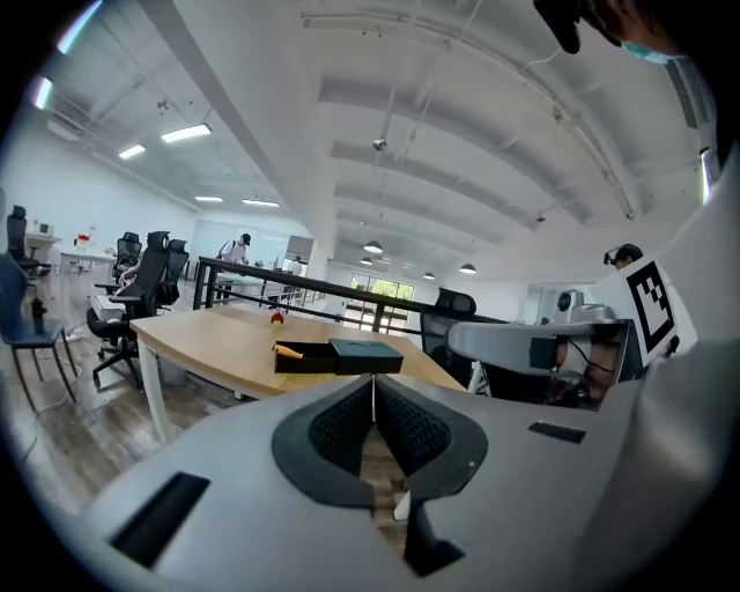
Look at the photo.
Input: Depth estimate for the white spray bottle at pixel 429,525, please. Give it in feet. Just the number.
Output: white spray bottle not found
Input: Depth of pixel 526,308 from the viewer in feet? Just the number.
Output: 14.2
